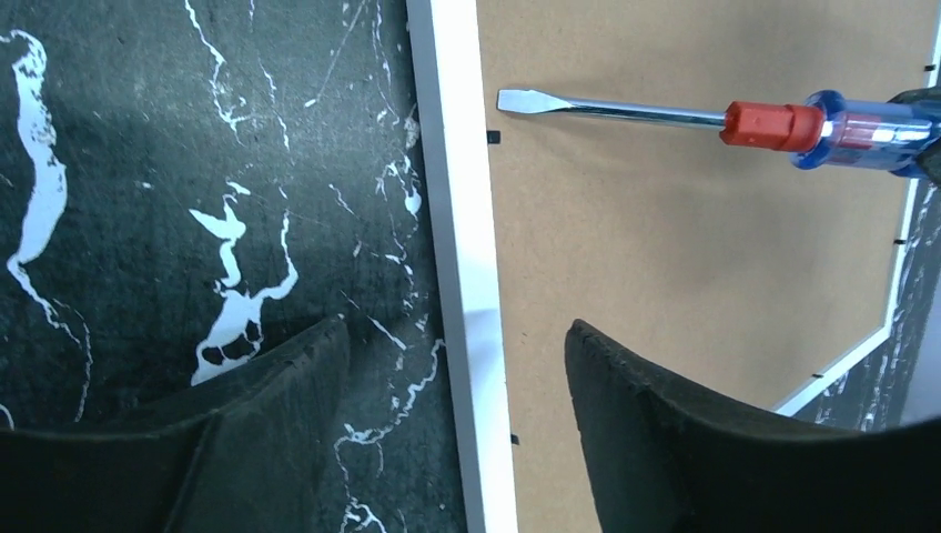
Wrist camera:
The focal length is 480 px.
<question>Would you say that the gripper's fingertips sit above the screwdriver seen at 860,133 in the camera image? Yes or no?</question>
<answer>No.</answer>
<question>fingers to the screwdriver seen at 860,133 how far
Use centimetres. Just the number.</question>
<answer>13.3</answer>
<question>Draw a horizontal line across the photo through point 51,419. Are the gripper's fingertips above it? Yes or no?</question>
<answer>Yes.</answer>
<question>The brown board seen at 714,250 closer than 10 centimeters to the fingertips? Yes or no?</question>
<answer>No.</answer>
